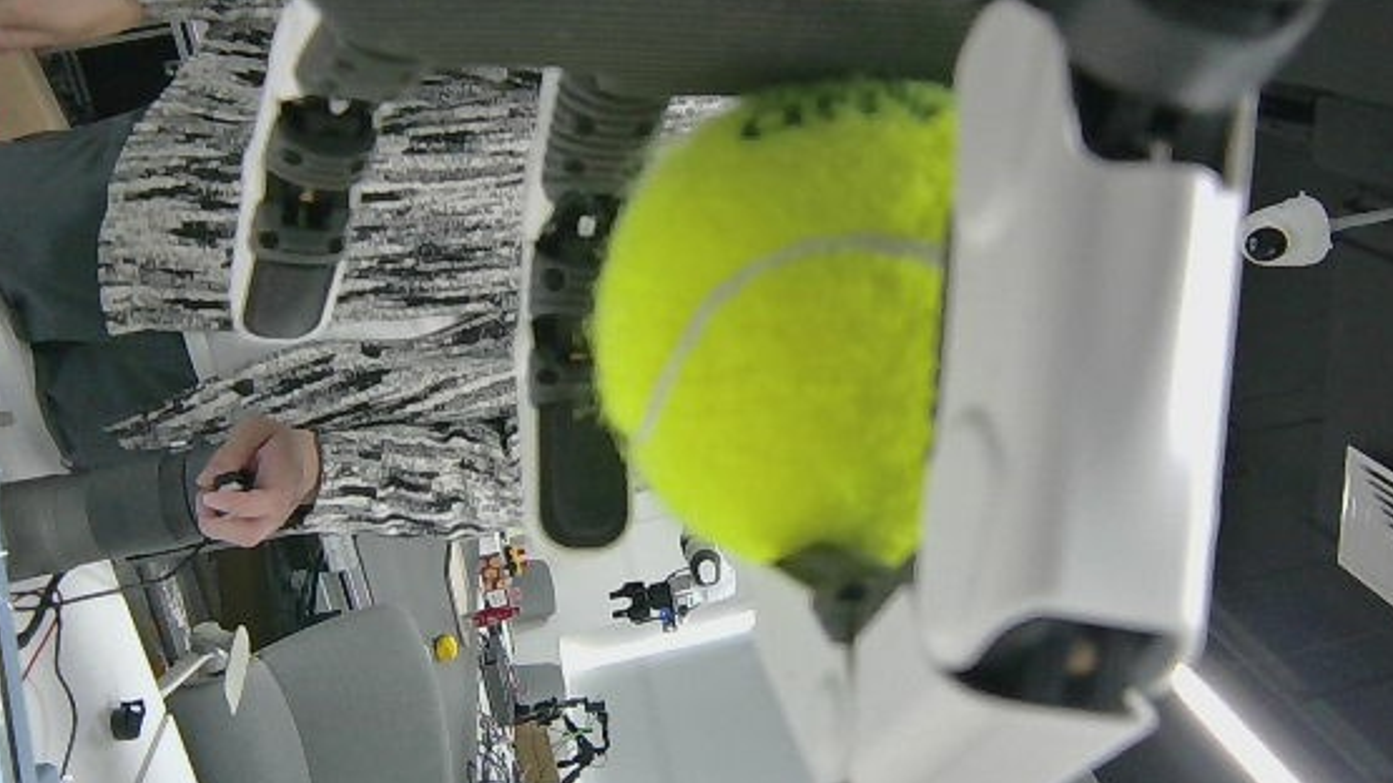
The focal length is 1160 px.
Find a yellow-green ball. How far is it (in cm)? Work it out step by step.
Position in the image: (786, 324)
Opposite edges: (747, 557), (786, 92)
Size in pixels = √((786 - 747)² + (557 - 92)²) = 467 px
True size ≈ 4.3 cm
Depth = focal length · true size / size in pixels = 1160 · 4.3 / 467 = 10.7 cm
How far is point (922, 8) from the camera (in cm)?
9.5
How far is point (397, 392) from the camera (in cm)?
109.9
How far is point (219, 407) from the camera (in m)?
1.121
